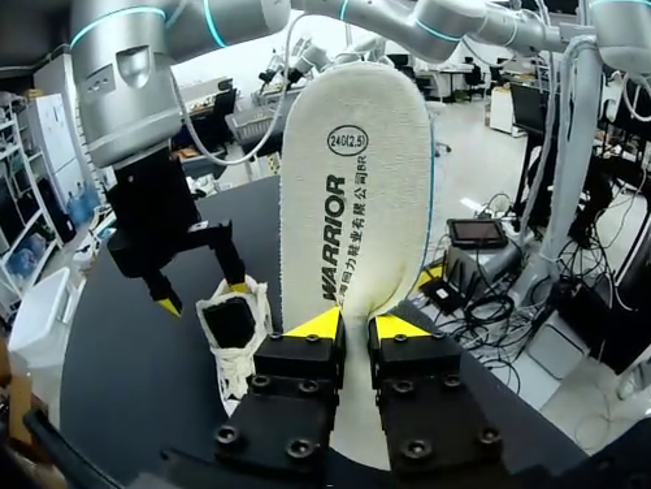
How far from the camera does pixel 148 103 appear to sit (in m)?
0.161

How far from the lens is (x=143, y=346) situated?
0.375 metres

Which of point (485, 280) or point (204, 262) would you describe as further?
point (485, 280)

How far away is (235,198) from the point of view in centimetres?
75.1

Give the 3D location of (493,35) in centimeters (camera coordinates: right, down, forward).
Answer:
(38.7, -48.8, 41.7)

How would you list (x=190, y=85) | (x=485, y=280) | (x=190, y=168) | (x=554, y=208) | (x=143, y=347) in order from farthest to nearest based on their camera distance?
(x=190, y=85), (x=190, y=168), (x=485, y=280), (x=554, y=208), (x=143, y=347)

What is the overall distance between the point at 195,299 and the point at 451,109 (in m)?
5.336

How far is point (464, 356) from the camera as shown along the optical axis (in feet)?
0.989

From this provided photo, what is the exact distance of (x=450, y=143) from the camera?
9.576ft

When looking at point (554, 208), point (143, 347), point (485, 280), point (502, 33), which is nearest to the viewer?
point (143, 347)

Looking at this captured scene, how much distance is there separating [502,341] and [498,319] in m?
0.096

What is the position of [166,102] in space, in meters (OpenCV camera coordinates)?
(-0.138, -0.113, 0.181)

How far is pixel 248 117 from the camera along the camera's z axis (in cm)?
141.2

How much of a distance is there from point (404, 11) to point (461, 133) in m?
3.434

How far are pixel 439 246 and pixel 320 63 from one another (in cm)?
129.4

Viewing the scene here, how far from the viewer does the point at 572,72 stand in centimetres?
40.2

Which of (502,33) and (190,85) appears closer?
(502,33)

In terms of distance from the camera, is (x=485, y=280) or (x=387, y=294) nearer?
(x=387, y=294)

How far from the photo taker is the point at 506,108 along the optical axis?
288.0cm

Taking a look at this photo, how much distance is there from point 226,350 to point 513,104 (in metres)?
1.406

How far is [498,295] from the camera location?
3.327 feet

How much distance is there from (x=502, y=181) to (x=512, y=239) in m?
1.448

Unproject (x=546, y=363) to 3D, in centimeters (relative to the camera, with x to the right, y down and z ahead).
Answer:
(80.5, 49.3, 72.0)
